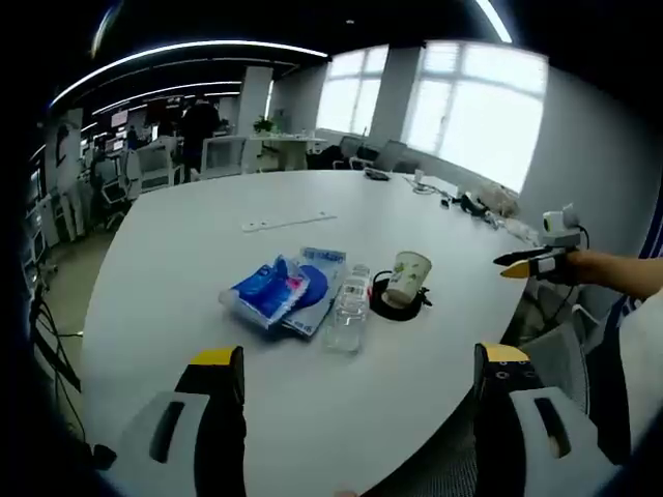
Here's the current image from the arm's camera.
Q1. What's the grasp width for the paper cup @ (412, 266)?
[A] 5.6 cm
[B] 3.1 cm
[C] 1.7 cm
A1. A

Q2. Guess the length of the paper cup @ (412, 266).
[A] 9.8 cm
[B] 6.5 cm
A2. A

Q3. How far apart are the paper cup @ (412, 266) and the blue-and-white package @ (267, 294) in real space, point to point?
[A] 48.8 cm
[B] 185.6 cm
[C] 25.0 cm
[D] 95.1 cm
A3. C

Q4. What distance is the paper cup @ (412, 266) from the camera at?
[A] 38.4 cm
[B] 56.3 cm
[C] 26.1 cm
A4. A

